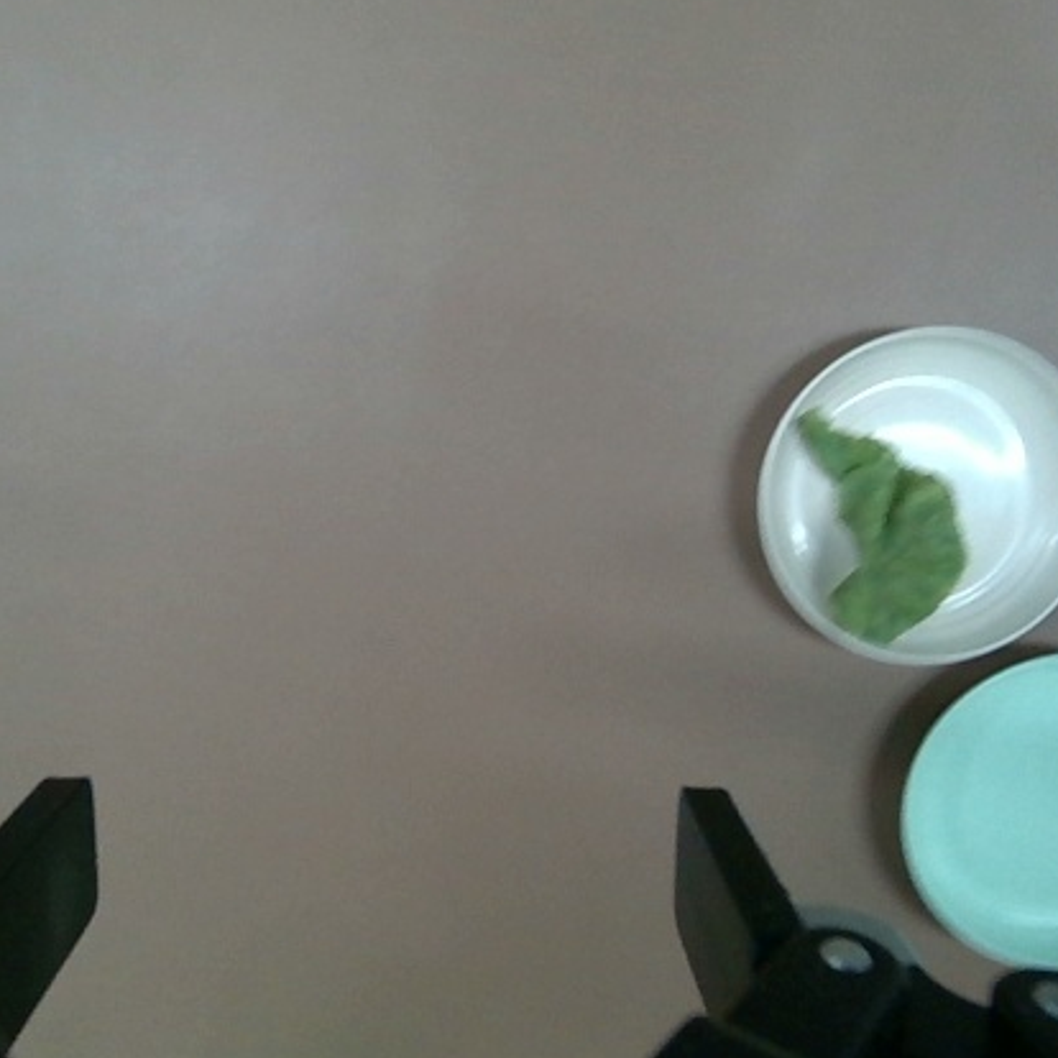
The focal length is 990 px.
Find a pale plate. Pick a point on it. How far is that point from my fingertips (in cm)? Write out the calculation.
Where the fingertips would meet: at (387, 835), depth ≈ 16.4 cm
Pale plate: at (972, 410), depth ≈ 58.8 cm
Ahead = object depth − fingertip depth = 58.8 − 16.4 = 42.4 cm
Right of the fingertips ≈ 32.2 cm
Down from the fingertips ≈ -9.3 cm
Total distance = √(ahead² + right² + down²) = √(42.4² + 32.2² + (-9.3)²) = 54.0 cm
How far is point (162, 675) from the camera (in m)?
0.628
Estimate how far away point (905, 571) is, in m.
0.584
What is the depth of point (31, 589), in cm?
62.5
